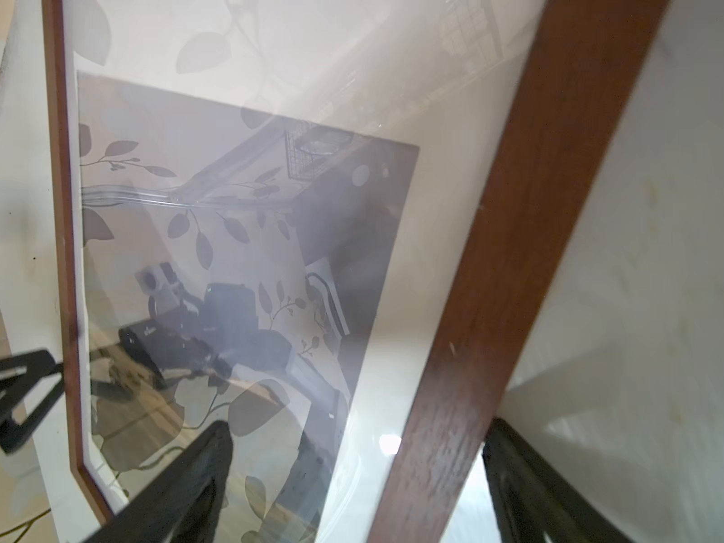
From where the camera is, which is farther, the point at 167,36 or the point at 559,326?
the point at 167,36

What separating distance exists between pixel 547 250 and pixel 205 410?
0.195 meters

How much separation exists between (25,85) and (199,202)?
11.92 inches

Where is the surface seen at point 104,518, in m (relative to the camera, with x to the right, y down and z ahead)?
(-0.255, 0.228, 0.299)

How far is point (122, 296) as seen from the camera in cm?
21.9

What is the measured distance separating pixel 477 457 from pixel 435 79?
112 millimetres

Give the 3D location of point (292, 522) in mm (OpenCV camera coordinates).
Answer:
(-35, 118, 154)

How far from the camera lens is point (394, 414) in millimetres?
114

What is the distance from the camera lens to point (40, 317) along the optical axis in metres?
0.362

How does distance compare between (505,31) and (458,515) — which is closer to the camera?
(505,31)

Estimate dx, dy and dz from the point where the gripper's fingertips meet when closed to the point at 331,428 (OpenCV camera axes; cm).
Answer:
(-1.0, 1.4, 3.6)

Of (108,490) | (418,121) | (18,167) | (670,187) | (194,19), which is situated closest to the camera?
(670,187)

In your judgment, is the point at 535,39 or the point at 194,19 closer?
the point at 535,39

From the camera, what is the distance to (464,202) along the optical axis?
3.57 inches

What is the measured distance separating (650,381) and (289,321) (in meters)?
0.119

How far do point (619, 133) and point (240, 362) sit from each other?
0.169 meters

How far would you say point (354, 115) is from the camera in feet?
0.335

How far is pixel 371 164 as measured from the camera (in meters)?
0.103

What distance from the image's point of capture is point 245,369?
0.513ft

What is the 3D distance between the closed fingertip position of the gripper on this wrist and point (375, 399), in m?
0.024

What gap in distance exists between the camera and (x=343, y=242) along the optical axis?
114mm

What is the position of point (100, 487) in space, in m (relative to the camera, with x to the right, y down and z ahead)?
(-0.270, 0.208, 0.312)

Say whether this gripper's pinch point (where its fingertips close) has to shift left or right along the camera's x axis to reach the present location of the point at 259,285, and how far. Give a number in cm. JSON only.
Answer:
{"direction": "left", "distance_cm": 4.5}

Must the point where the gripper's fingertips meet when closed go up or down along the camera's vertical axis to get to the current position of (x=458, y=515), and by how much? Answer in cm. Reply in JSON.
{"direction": "down", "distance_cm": 3.0}

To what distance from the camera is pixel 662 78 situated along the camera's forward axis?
68mm

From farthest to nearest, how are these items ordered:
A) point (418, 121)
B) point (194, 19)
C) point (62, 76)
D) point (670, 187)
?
point (62, 76) → point (194, 19) → point (418, 121) → point (670, 187)

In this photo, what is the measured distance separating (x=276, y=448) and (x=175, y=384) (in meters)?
0.091
